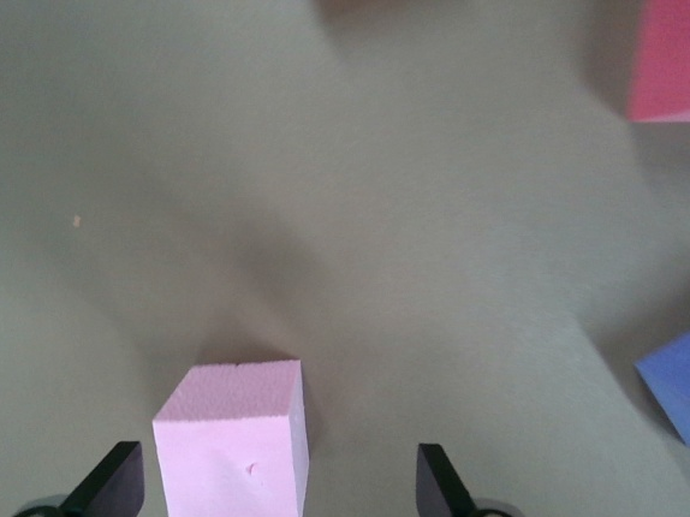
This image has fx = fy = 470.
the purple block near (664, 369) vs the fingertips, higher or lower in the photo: higher
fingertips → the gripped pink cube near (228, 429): 38 millimeters
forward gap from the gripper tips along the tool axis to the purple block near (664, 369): 67 millimeters
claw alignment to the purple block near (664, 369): 186 millimeters right; 19 millimeters up
